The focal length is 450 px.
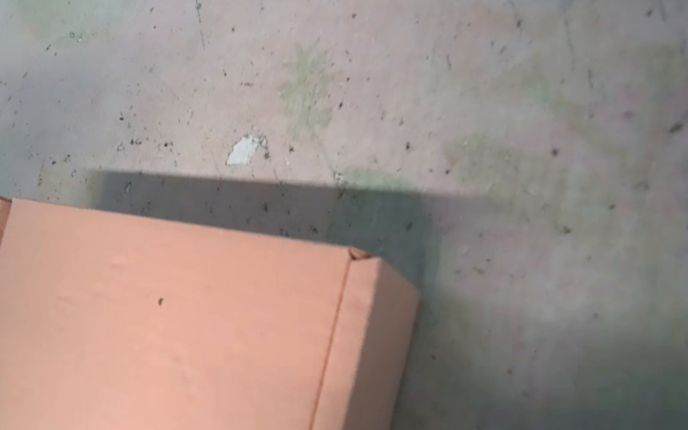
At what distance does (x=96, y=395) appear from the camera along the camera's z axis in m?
0.112

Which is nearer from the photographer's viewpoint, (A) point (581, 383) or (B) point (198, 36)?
(A) point (581, 383)

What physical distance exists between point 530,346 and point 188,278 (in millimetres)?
86

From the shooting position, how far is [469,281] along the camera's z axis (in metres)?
0.127

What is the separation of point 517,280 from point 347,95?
7.7cm

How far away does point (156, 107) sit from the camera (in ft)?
0.651

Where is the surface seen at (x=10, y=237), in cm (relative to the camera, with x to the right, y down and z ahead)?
(-12.3, 0.7, 15.0)

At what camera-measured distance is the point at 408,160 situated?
0.474ft

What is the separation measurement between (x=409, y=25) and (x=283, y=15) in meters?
0.051

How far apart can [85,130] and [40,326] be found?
4.60 inches

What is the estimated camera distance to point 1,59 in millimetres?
274

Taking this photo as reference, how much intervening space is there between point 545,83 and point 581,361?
68 millimetres

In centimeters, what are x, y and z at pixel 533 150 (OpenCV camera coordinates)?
(4.8, -1.4, 13.2)

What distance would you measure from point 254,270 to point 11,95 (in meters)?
0.251

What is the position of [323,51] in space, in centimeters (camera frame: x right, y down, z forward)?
(-0.9, -5.2, 17.0)

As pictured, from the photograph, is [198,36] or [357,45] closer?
[357,45]

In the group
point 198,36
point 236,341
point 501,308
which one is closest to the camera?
point 236,341

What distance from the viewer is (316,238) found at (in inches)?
5.83

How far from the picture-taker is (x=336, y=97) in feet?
0.530

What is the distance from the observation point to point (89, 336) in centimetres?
11.9

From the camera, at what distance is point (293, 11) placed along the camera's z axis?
181 millimetres

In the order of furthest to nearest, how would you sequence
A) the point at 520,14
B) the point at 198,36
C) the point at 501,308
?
1. the point at 198,36
2. the point at 520,14
3. the point at 501,308

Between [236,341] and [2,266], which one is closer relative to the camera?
[236,341]
